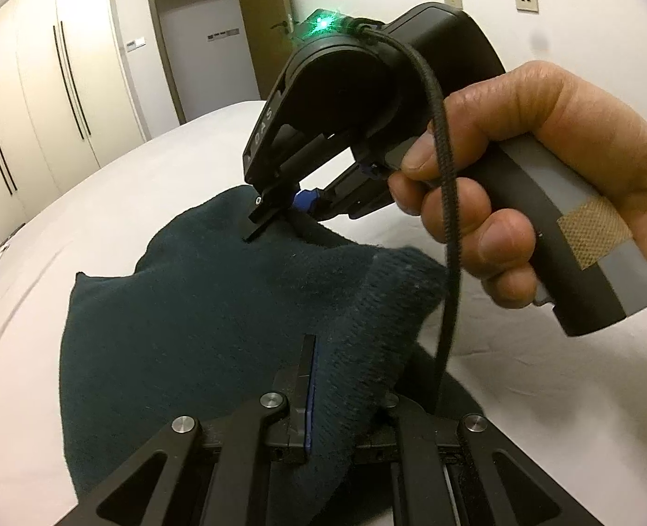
the point at (128, 104) depth (from camera) (feet) = 5.1
the point at (121, 270)/the point at (551, 320) farther from lens = point at (121, 270)
the point at (121, 119) depth (from camera) (feet) = 5.2
the point at (551, 320) to the point at (121, 270) straight line (feet) = 1.5
the point at (205, 78) distance to camera (feet) = 8.2
measured depth of the point at (236, 58) (feet) = 8.5
depth of the point at (221, 65) (feet) = 8.3
